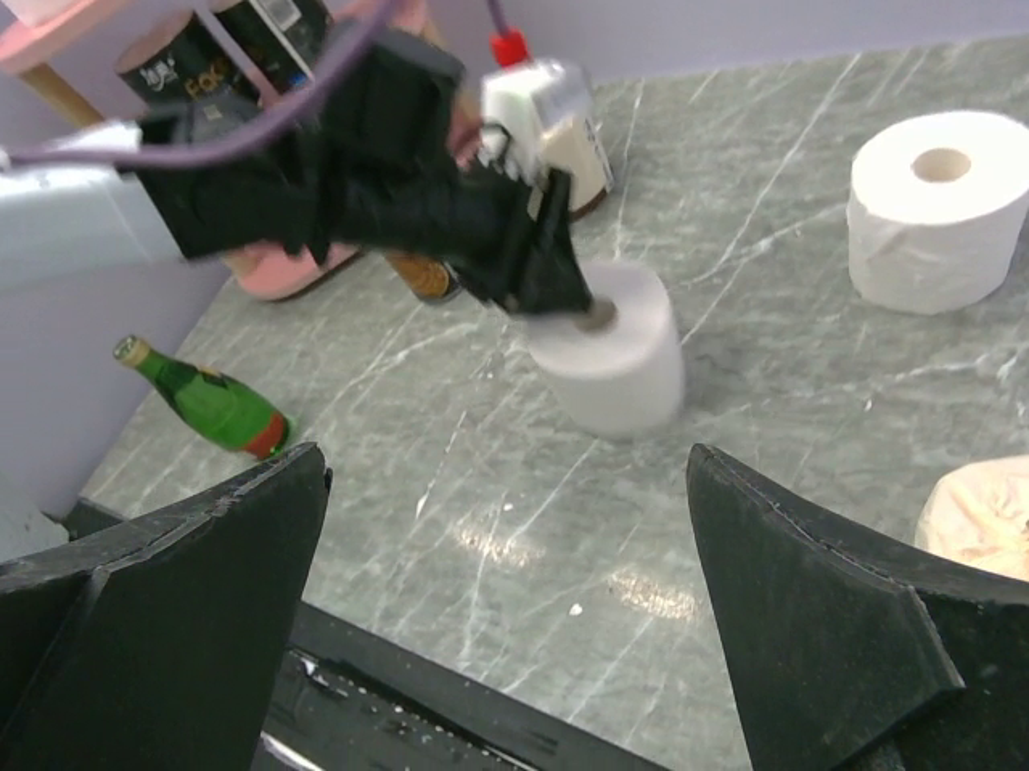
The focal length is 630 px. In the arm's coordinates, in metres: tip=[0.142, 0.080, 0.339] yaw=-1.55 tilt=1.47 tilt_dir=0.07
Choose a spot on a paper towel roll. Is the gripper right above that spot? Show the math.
Paper towel roll: pixel (938, 204)
Where the gripper would land: (726, 678)
Error right in the image ~ 0.196 m
Error up in the image ~ 0.264 m
Image right, in the arm's axes = (cos(yaw), sin(yaw)) = (cos(-1.55), sin(-1.55)) = (0.021, -1.000)
Image up, in the arm's axes = (-sin(yaw), cos(yaw)) = (1.000, 0.021)
Move = error right * image right + error up * image up = 0.196 * (0.021, -1.000) + 0.264 * (1.000, 0.021) = (0.268, -0.190) m
Target = tip + move = (0.142, 0.080) + (0.268, -0.190) = (0.410, -0.110) m
Distance to move = sqrt(0.268**2 + (-0.190)**2) = 0.329 m
Lined up (within 0.02 m)? 0.329 >= 0.02, so no
